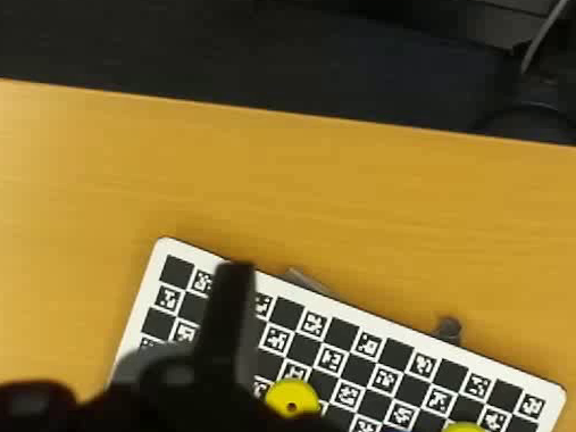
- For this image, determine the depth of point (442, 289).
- Estimated at 58.1 cm.
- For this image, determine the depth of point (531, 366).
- Estimated at 58.3 cm.
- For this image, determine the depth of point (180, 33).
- Estimated at 154.3 cm.
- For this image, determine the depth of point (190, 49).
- Estimated at 154.5 cm.
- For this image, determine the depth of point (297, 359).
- Estimated at 58.0 cm.
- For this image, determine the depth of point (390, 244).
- Estimated at 58.0 cm.
